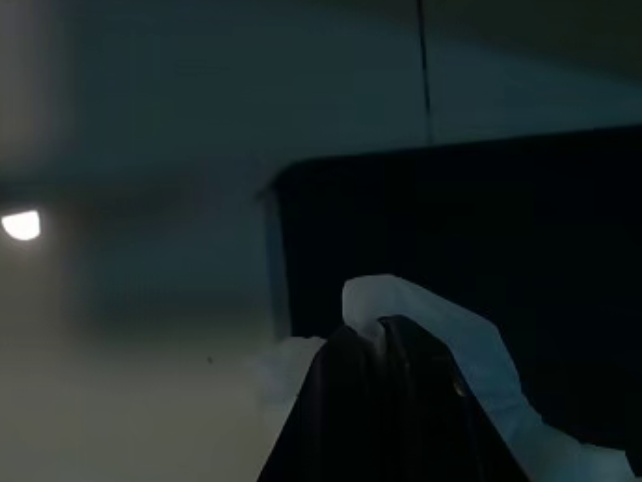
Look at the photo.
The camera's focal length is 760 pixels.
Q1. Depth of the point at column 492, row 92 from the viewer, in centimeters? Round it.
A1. 67 centimeters

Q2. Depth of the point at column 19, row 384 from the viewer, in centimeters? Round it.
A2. 73 centimeters

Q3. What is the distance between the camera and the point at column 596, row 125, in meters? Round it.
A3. 0.65 meters

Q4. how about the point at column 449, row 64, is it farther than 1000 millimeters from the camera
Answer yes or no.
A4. No

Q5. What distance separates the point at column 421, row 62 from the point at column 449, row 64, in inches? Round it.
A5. 1 inch

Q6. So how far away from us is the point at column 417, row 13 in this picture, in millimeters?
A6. 680 millimeters

